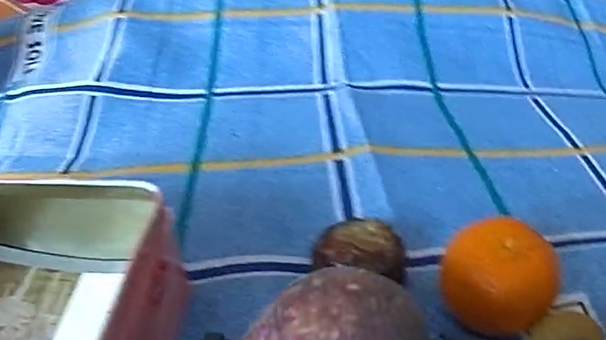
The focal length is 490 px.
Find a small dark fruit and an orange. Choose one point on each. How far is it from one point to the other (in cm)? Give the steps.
Small dark fruit: at (359, 248), depth ≈ 18.3 cm
Orange: at (498, 276), depth ≈ 16.0 cm
Difference in the image plane ≈ 4.7 cm
Depth difference = 18.3 − 16.0 = 2.3 cm
Straight-line distance = √(difference in the image plane² + depth difference²) = √(4.7² + 2.3²) = 5.2 cm
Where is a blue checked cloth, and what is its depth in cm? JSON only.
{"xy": [426, 122], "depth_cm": 29.4}
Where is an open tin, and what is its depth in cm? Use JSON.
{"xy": [41, 194], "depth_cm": 17.2}
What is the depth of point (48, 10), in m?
0.33
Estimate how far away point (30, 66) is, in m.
0.32
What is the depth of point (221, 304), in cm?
18.5
